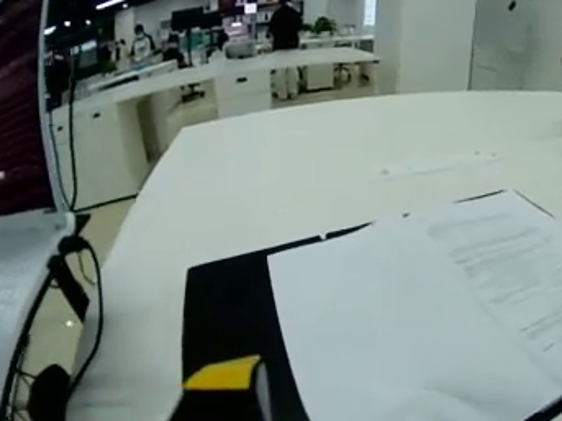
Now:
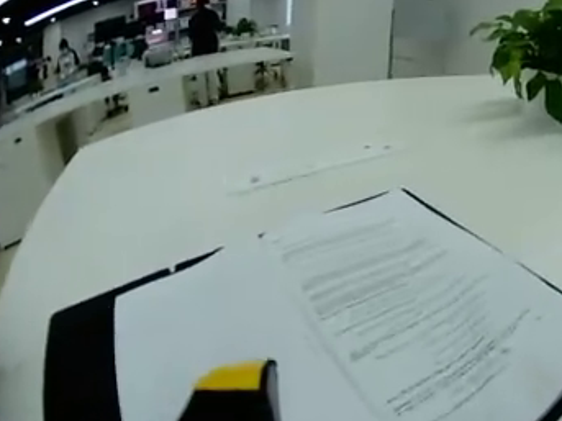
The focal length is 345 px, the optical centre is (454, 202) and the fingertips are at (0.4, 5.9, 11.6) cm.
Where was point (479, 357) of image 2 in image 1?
out of view
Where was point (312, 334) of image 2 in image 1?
[460, 287]
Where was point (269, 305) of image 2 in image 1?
[423, 266]
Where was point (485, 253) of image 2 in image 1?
out of view
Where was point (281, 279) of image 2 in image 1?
[430, 248]
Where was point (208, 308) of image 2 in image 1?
[369, 266]
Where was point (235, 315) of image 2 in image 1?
[394, 272]
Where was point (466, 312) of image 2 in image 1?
out of view
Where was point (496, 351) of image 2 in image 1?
out of view
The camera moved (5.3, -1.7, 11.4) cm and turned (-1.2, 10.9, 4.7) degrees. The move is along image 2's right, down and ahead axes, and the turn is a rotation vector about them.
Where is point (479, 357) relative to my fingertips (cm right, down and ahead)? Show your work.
Same point in image 1: out of view, so can't triangulate
Estimated depth ≈ 22.3 cm
Right of the camera ≈ 1.7 cm
Down from the camera ≈ 10.9 cm
Offset = (right, down, depth) - fingertips = (1.7, 10.9, 22.3) - (0.4, 5.9, 11.6) = (1.3, 5.0, 10.7) cm
Is that point where the fingertips would close? no
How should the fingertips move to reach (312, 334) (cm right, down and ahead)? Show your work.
Same point in image 1: (460, 287)
Lens distortion: too large to triangulate
Estimated depth ≈ 22.4 cm
Right of the camera ≈ -10.4 cm
Down from the camera ≈ 9.7 cm
Offset = (right, down, depth) - fingertips = (-10.4, 9.7, 22.4) - (0.4, 5.9, 11.6) = (-10.8, 3.8, 10.8) cm
Is that point where the fingertips would close? no
